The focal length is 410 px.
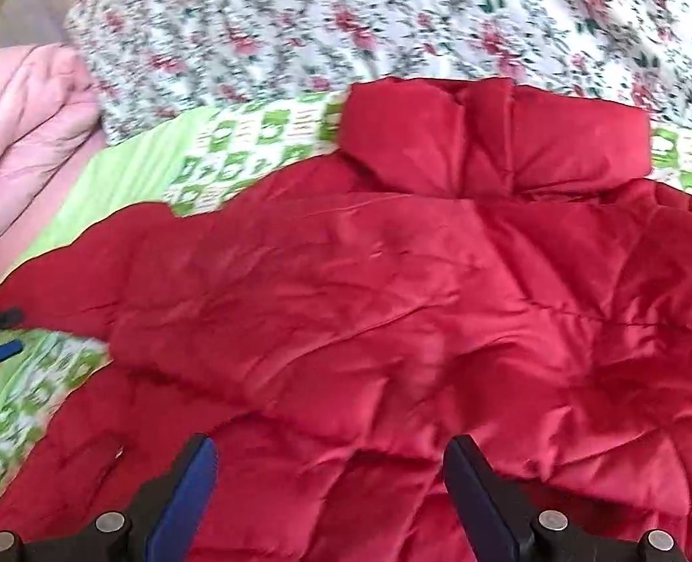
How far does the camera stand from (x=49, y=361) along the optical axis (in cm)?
34.8

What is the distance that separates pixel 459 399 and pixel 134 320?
0.218 metres

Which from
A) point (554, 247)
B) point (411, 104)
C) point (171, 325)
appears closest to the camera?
point (554, 247)

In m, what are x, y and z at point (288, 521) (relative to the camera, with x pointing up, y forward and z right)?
(-0.106, 0.157, -0.025)

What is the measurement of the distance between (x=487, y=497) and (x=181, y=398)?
0.191m

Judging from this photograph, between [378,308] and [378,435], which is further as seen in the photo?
[378,308]

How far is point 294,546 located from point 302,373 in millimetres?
82

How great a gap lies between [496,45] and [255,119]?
0.944ft

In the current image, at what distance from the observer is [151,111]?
558 millimetres

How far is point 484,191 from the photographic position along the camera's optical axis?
282mm

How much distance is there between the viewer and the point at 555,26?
279mm

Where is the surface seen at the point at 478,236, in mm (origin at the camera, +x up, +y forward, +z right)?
(26, 221, 74)

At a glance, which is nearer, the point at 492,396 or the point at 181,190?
the point at 492,396

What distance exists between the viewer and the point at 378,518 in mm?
148

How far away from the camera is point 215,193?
0.443m

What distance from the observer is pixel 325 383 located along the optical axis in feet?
0.604

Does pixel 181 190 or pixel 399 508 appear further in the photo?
pixel 181 190

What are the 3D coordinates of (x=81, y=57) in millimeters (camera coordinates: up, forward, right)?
(400, 507, -434)

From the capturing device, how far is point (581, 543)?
0.057m

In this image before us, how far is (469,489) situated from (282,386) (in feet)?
0.399

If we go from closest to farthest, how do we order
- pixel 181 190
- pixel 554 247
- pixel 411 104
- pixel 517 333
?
pixel 517 333
pixel 554 247
pixel 411 104
pixel 181 190

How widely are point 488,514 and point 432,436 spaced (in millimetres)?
84

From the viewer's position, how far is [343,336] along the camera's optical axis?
0.195 m
